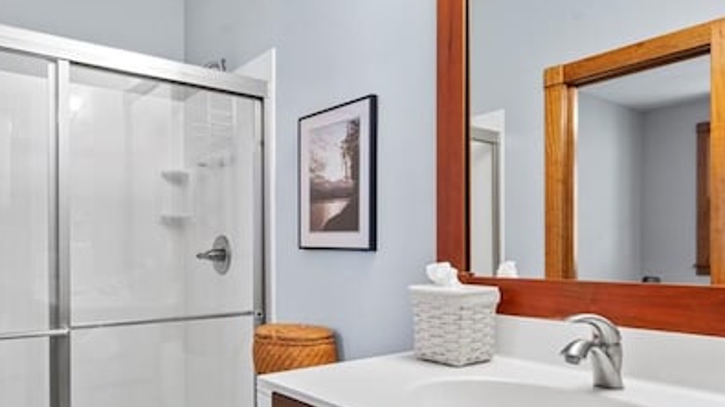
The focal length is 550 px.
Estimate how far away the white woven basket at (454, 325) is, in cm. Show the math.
Endpoints: (411, 325), (496, 325)
Physical size ~ 17.8 cm
Apparent size = 496 - 411 = 85 px
Depth = focal length * physical size / apparent size = 550 * 17.8 / 85 = 115.2 cm
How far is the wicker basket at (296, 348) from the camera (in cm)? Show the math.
Endpoints: (253, 351), (337, 337)
Physical size ~ 25.5 cm
Apparent size = sqrt((337 - 253)**2 + (351 - 337)**2) = 85 px
Depth = focal length * physical size / apparent size = 550 * 25.5 / 85 = 165.0 cm
